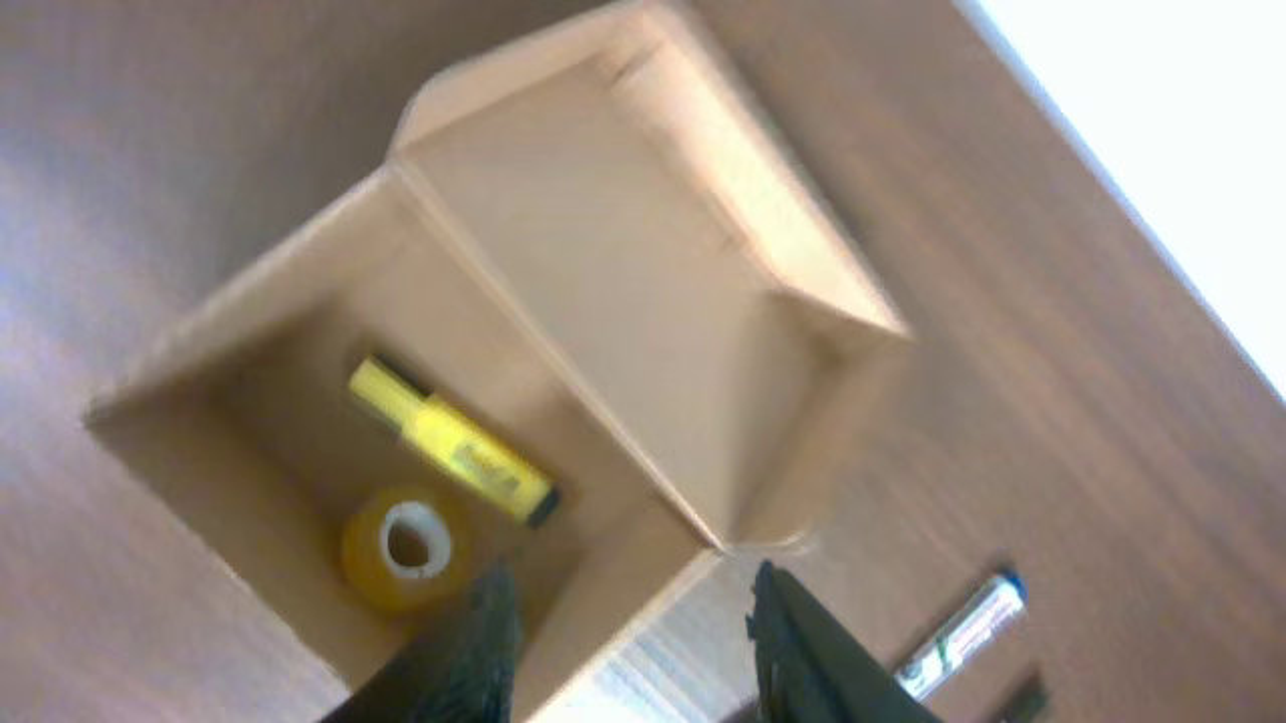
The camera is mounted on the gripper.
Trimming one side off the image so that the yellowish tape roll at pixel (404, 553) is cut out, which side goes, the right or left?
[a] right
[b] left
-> b
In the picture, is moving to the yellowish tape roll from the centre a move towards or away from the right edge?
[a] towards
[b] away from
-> b
